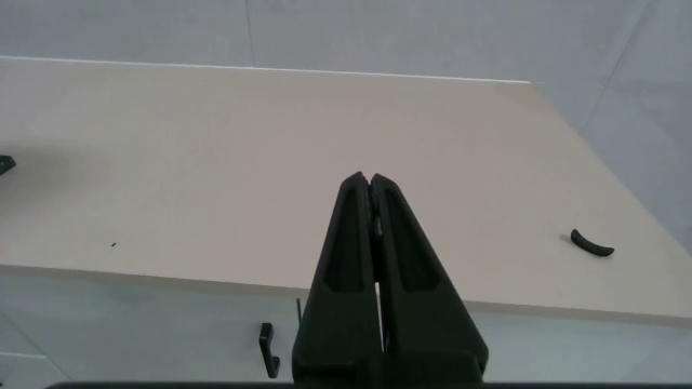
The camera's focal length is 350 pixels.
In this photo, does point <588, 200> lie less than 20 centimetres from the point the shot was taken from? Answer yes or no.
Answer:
No
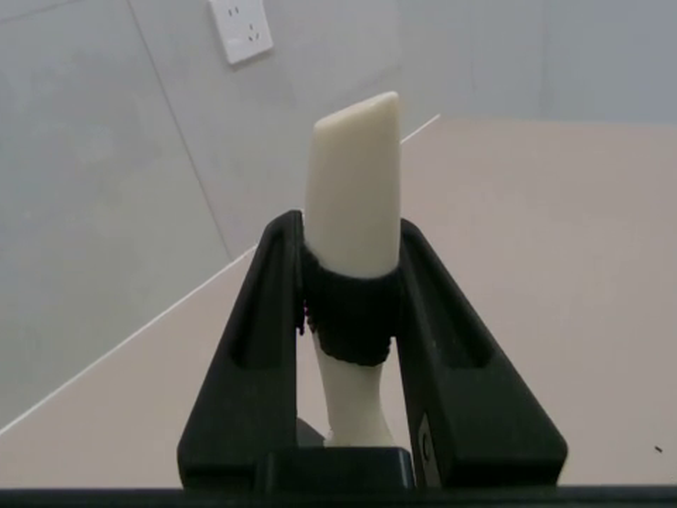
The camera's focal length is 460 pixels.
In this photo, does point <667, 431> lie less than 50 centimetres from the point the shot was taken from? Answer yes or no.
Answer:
Yes
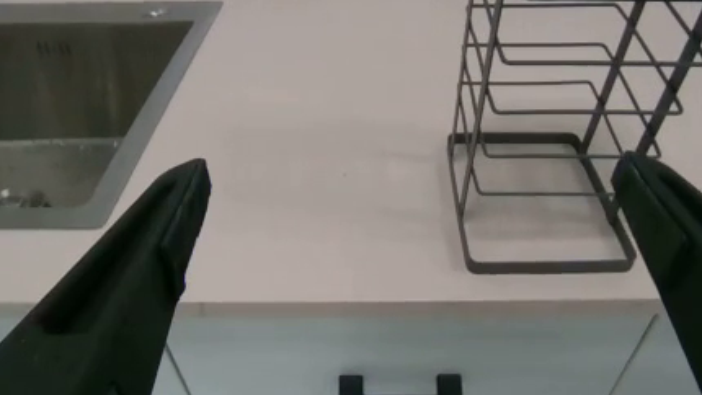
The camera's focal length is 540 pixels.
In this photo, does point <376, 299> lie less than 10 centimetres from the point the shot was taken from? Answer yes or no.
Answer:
No
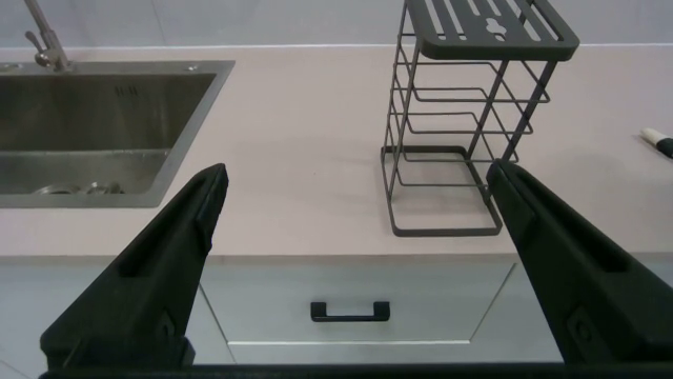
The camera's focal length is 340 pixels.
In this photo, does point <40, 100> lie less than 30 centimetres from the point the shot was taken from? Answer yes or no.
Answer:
No
